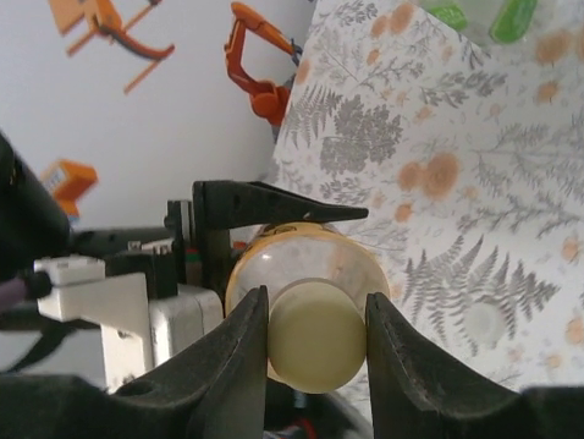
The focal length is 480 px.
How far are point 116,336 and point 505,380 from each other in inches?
11.84

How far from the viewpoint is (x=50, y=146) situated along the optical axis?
2.277ft

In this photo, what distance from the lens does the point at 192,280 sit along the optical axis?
0.222 metres

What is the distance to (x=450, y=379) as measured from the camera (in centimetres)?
7.8

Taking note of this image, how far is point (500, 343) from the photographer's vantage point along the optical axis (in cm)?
36.4

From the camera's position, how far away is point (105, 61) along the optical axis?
0.706 metres

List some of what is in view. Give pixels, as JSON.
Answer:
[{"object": "pale yellow-green cap", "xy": [315, 344]}]

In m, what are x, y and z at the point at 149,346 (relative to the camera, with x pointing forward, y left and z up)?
(0.168, 0.049, -0.044)

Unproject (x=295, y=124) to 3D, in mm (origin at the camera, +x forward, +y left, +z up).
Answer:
(736, -6, 144)

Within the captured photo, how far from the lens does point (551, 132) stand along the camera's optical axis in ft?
1.202

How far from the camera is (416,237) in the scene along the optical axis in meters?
0.468

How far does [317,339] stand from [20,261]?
0.586 feet

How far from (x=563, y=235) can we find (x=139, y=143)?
0.606m

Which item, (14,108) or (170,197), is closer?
(14,108)

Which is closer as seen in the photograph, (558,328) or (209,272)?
(209,272)

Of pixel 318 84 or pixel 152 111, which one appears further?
pixel 152 111

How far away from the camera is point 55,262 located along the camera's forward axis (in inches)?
6.00

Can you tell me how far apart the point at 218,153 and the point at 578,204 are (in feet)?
1.914
